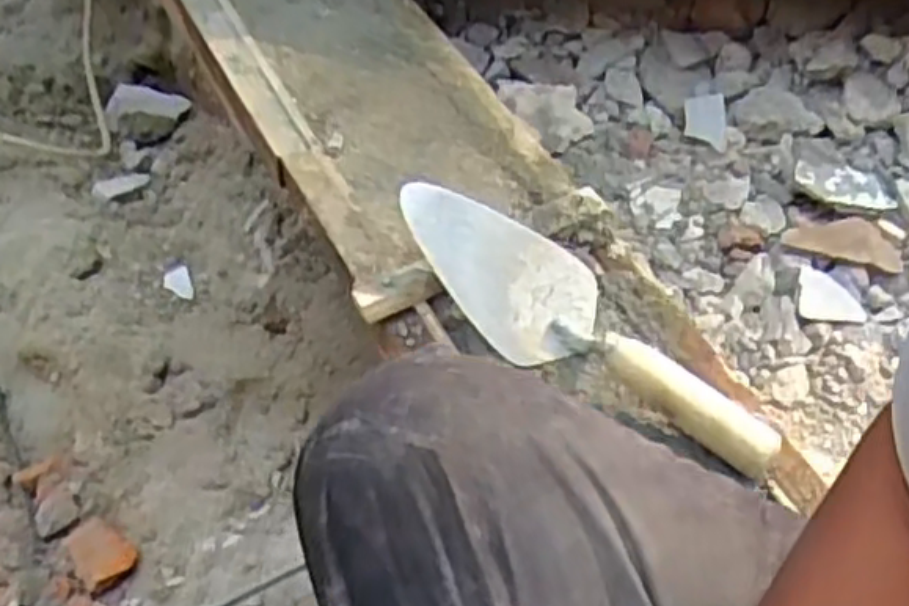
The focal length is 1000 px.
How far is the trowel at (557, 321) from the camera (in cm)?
72.1
